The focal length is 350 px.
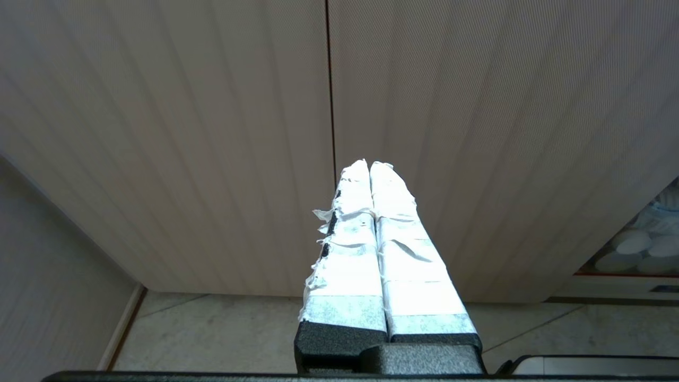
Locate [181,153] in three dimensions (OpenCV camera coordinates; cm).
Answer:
(-19.2, -5.2, 41.9)

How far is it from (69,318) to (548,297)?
934 mm

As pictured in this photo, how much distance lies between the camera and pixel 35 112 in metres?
0.385

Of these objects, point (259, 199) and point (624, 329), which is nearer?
point (259, 199)

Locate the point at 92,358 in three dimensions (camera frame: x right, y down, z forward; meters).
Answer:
(-0.473, 0.308, 0.658)

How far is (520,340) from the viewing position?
2.344 feet

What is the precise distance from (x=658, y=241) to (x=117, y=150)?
886mm

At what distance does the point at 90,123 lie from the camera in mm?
391

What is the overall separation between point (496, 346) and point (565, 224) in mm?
340

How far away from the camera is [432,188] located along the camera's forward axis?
0.446 m

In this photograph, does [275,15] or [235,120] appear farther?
[235,120]

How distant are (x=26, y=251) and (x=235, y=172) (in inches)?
14.75

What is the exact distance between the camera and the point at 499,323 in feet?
2.419

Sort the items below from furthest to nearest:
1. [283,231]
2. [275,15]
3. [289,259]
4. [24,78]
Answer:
[289,259]
[283,231]
[24,78]
[275,15]

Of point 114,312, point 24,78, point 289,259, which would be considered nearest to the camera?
point 24,78

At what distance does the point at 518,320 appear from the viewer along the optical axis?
2.427 feet

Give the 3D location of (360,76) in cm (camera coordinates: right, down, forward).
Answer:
(1.8, -11.3, 32.6)

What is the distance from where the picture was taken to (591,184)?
16.93 inches

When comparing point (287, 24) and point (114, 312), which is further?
point (114, 312)

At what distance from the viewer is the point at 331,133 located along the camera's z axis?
38.3 cm

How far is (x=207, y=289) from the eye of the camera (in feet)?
2.388

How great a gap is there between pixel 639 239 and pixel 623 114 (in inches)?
16.08

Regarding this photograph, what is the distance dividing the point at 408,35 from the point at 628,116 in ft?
0.808
